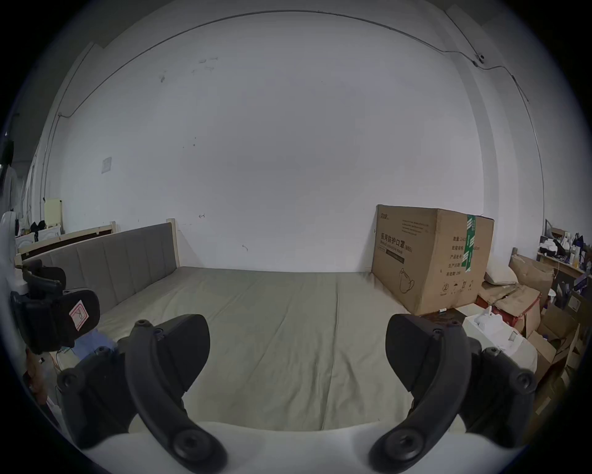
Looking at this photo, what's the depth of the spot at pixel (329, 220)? about 1165 mm
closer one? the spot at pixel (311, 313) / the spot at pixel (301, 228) the spot at pixel (311, 313)
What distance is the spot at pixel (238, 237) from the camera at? about 1182 mm
